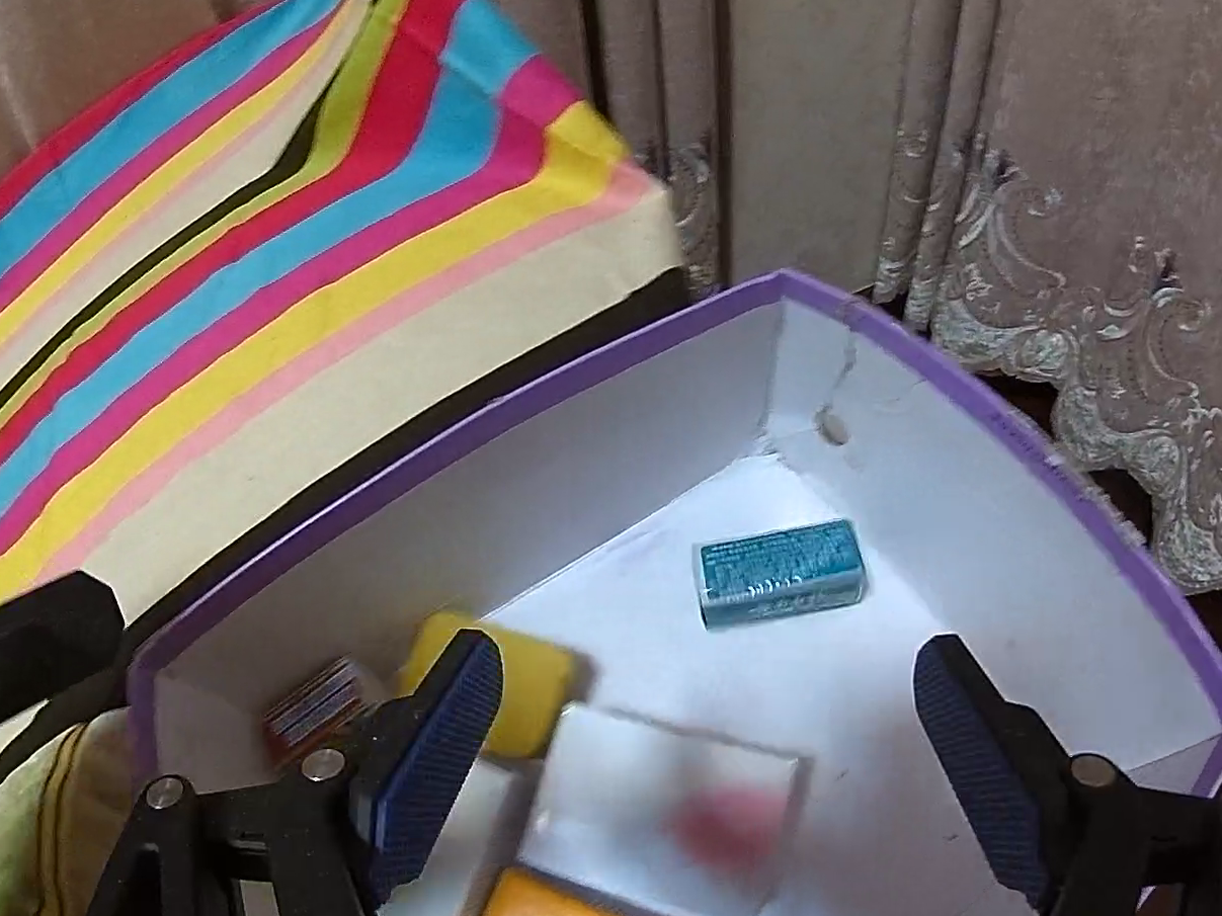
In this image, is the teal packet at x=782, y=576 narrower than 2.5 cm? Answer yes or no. No
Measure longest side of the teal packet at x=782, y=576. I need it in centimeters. ~7.0 cm
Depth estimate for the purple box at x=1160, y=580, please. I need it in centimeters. ~15.6 cm
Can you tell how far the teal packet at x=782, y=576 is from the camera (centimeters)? ~25.5 cm
